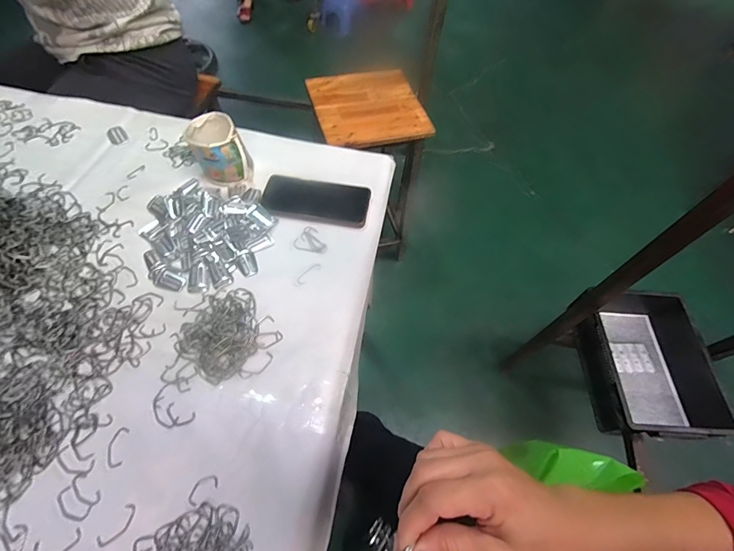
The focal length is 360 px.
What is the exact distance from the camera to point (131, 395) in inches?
16.25

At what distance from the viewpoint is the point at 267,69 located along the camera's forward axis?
2285 mm

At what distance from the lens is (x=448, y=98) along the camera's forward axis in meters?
2.21

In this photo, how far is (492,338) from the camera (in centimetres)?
128.8

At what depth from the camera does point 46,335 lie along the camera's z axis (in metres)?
0.44

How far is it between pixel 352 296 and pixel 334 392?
13.0 centimetres

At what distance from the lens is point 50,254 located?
19.77 inches

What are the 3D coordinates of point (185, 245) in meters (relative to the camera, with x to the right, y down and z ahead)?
(-0.262, -0.044, 0.518)

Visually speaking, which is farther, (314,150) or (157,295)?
(314,150)

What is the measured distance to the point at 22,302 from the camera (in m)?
0.47

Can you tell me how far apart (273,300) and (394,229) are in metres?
1.00

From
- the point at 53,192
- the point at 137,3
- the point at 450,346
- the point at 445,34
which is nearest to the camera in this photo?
the point at 53,192

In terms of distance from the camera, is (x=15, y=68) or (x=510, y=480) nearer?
(x=510, y=480)

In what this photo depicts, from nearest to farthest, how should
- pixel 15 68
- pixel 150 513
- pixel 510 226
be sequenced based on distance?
pixel 150 513 → pixel 15 68 → pixel 510 226

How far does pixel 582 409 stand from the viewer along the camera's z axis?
113.7 centimetres

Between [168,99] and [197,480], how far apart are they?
0.88m

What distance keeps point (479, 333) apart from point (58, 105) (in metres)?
1.27

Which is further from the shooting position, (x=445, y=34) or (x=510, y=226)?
(x=445, y=34)

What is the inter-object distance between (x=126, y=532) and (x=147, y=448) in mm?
73

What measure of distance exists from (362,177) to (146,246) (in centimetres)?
34.7

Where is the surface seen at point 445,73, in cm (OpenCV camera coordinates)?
(47.1, -121.0, 214.7)

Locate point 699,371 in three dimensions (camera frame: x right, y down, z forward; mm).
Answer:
(812, 235, 877)

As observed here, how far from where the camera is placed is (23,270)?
48.0 centimetres
